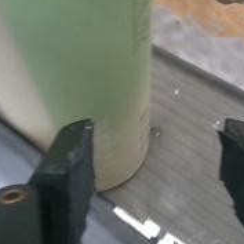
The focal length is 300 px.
Tell me the distance from the viewpoint to the surface at (184,57). (Unit: m)
0.257 m
What is the distance between the camera and the green bottle located at (82,50)? (Unit: m)
0.101 m
Please tell me the depth of the surface at (243,59) as seen from the camera. (Unit: m)
0.217 m
